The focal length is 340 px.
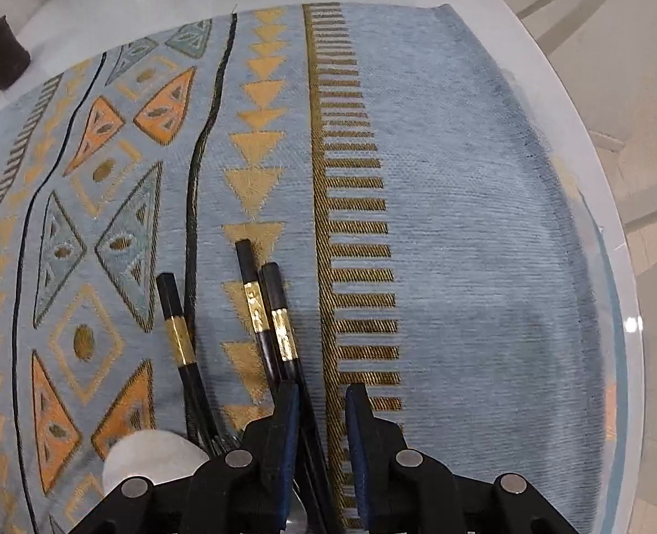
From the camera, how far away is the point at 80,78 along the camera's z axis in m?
0.22

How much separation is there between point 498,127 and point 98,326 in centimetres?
24.0

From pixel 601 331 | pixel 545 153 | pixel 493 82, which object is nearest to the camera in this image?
pixel 601 331

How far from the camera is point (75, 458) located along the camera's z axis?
0.12m

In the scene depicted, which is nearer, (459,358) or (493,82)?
(459,358)

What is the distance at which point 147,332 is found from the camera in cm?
13.9

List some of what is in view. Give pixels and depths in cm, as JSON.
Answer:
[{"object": "patterned blue mat", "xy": [451, 192], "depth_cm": 15.3}]

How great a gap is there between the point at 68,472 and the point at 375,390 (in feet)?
0.55

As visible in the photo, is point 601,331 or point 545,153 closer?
point 601,331

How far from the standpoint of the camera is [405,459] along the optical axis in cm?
7.2

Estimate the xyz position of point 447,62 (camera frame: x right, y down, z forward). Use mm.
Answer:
(80, -140, 191)

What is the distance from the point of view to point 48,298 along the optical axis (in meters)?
0.14

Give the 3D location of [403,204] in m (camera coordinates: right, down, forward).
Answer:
(0.034, -0.029, 0.151)

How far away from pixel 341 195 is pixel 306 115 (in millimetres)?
57

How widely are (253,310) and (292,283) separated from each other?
0.02 m

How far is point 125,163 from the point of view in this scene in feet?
0.55

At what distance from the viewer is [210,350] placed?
135 mm

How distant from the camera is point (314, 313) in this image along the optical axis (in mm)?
138
